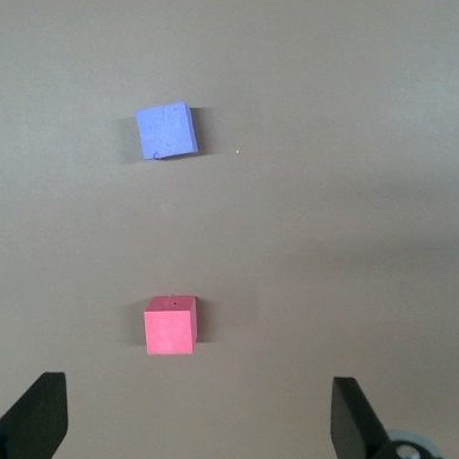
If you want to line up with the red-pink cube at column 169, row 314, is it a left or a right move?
left
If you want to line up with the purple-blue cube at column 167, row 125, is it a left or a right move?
left
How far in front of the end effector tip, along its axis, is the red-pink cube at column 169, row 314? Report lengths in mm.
roughly 402 millimetres
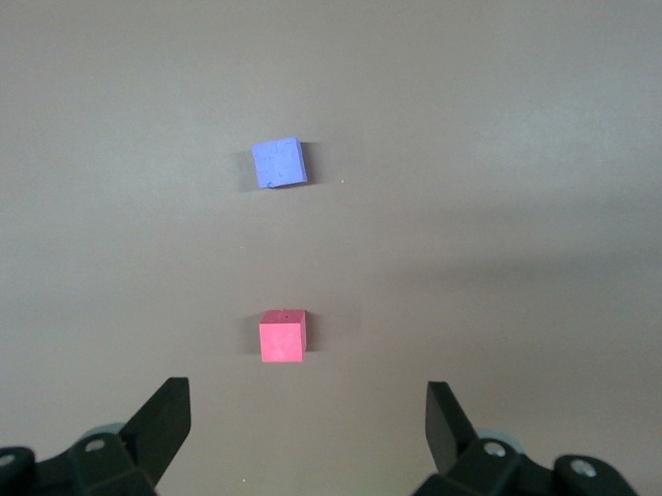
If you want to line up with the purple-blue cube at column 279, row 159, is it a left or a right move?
left
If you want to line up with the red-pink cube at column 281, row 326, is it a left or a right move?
left
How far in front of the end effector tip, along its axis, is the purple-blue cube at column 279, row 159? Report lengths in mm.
roughly 384 millimetres
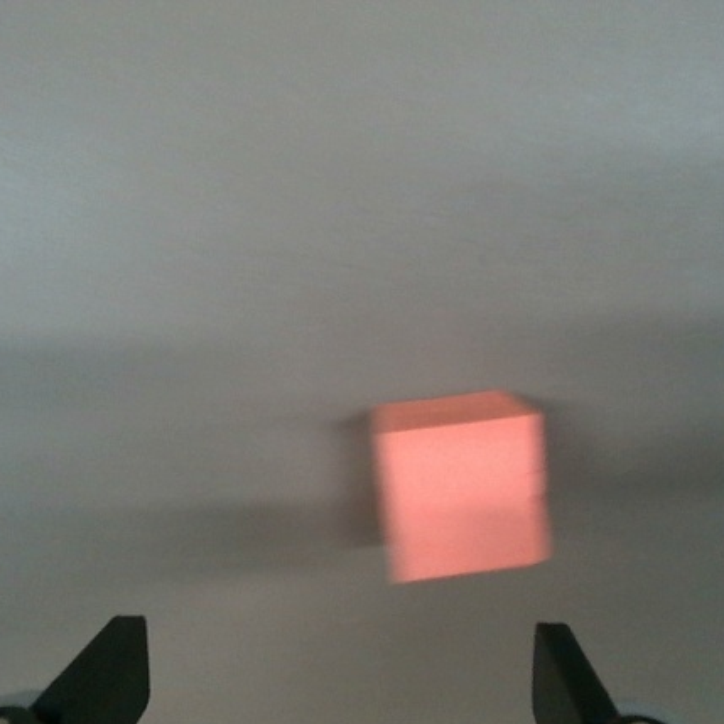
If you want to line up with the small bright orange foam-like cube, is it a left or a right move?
right
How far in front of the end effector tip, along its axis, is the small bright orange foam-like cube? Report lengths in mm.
roughly 91 millimetres
